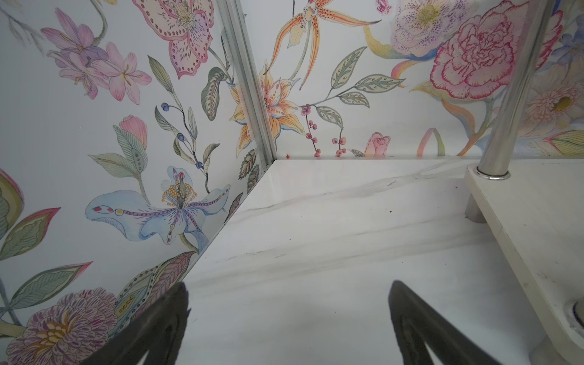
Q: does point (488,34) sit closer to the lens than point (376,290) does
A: no
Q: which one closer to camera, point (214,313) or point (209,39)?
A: point (214,313)
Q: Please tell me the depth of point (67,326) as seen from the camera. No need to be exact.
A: 22 centimetres
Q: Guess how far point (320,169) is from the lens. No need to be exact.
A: 45 centimetres
